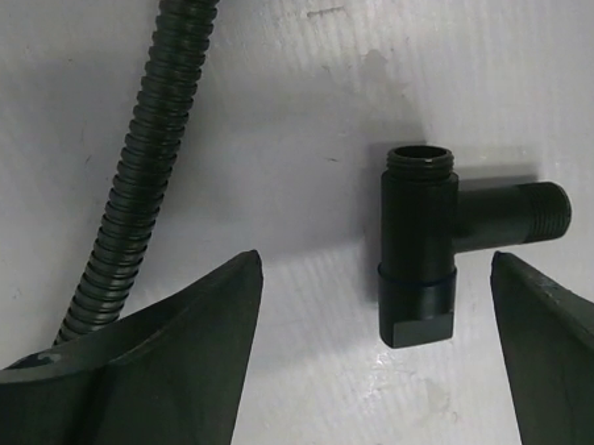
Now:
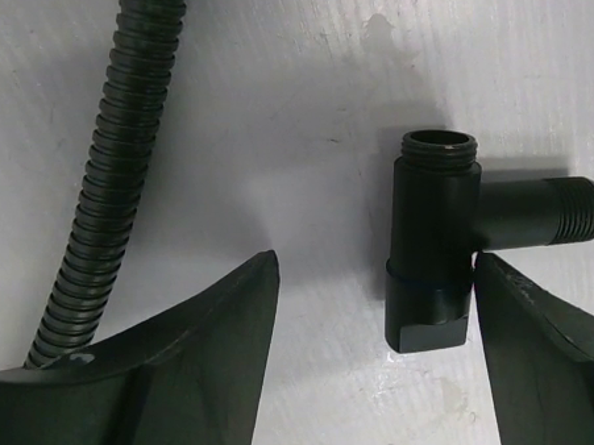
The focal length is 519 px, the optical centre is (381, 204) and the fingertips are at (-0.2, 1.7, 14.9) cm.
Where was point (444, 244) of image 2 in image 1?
[428, 247]
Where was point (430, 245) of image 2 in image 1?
[419, 250]
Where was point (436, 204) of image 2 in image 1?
[424, 213]
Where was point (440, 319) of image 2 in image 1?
[428, 315]
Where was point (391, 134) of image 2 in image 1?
[380, 152]
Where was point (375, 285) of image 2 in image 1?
[368, 288]
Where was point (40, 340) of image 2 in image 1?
[65, 328]
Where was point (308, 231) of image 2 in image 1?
[309, 240]
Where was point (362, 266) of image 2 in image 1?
[356, 272]
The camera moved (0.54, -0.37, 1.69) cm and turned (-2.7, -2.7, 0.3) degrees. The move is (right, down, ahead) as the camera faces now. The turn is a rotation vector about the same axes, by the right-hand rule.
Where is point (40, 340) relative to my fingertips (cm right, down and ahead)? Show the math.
In image 1: (65, 328)
Lens distortion: small
With the camera's turn undone = (65, 328) rotated by (2.7, 2.7, -0.3) degrees = (101, 301)
Shift in x = 101 - 40 = 61 px
Pixels from centre = 101 - 381 = -280 px
Depth = (focal length · move right - pixels from centre · move ahead) / shift = (519 · 0.54 - (-280) · 1.69) / 61 = (280.26 - (-473.2)) / 61 = 753.46 / 61 = 12.4 cm
Right of the camera = (x - centre x) · depth / focal length = (40 - 381) · 12.4 / 519 = -8.1 cm
Down from the camera = (y - centre y) · depth / focal length = (340 - 204) · 12.4 / 519 = 3.2 cm
From the fingertips = (right, down, depth) - fingertips = (-8.1, 3.2, 12.4) - (-0.2, 1.7, 14.9) = (-7.9, 1.5, -2.5) cm
Between the fingers? no
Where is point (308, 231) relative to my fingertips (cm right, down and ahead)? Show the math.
In image 1: (309, 240)
Lens distortion: small
With the camera's turn undone = (309, 240) rotated by (2.7, 2.7, -0.3) degrees = (334, 216)
Shift in x = 334 - 308 = 26 px
Pixels from centre = 334 - 381 = -47 px
Depth = (focal length · move right - pixels from centre · move ahead) / shift = (519 · 0.54 - (-47) · 1.69) / 26 = (280.26 - (-79.43)) / 26 = 359.69 / 26 = 13.8 cm
Right of the camera = (x - centre x) · depth / focal length = (308 - 381) · 13.8 / 519 = -1.9 cm
Down from the camera = (y - centre y) · depth / focal length = (231 - 204) · 13.8 / 519 = 0.7 cm
From the fingertips = (right, down, depth) - fingertips = (-1.9, 0.7, 13.8) - (-0.2, 1.7, 14.9) = (-1.7, -1.0, -1.1) cm
Between the fingers? maybe
